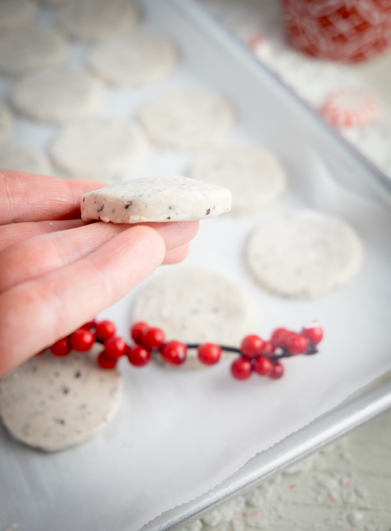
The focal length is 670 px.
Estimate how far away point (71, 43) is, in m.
0.389
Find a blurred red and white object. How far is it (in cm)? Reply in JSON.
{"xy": [350, 108], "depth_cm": 34.1}
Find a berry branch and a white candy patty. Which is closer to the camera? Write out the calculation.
Berry branch: pixel (178, 351), depth ≈ 23.5 cm
White candy patty: pixel (155, 201), depth ≈ 19.6 cm
Depths: 19.6 < 23.5
Closer: white candy patty
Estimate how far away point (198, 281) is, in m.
0.263
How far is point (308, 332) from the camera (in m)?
0.232
